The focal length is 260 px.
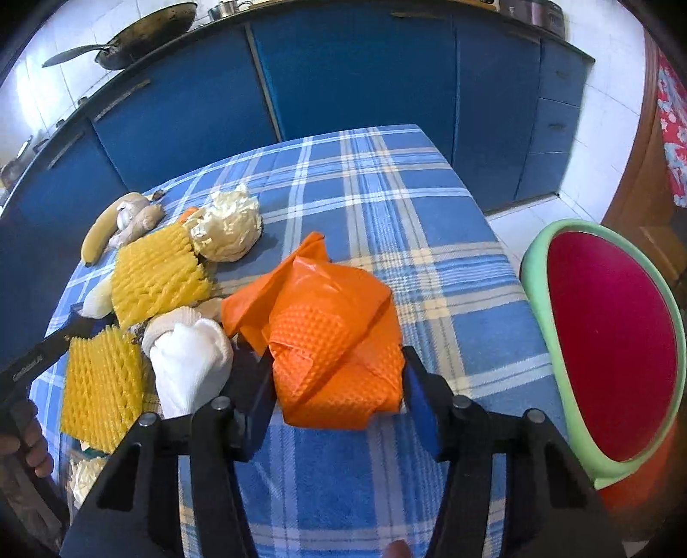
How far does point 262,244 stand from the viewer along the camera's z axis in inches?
7.57

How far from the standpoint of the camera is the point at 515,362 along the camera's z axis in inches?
4.37

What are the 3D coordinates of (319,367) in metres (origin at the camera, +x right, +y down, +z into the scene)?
(-0.008, 0.029, 0.090)

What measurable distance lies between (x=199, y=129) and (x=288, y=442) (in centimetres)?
56.8

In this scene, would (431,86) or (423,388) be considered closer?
(423,388)

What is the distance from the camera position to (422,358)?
124 millimetres

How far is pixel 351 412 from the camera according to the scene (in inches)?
3.48

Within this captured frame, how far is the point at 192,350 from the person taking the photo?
0.095m

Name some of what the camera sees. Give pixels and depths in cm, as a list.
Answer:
- crumpled orange plastic bag (331, 339): 9.4 cm
- cream wrapper ball (228, 227): 15.9 cm
- white cloth (189, 365): 9.4 cm

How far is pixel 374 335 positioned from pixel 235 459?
0.070 metres

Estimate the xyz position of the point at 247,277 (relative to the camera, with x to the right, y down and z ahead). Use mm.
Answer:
(-66, -5, 176)

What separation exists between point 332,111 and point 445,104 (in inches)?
11.82

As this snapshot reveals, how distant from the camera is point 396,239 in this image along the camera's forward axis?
0.174 metres

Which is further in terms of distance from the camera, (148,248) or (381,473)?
(148,248)

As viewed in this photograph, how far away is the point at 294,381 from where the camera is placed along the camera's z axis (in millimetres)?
89

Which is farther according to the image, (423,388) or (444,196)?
(444,196)

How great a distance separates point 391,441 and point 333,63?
1.961 ft

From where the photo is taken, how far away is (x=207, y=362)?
9.5cm
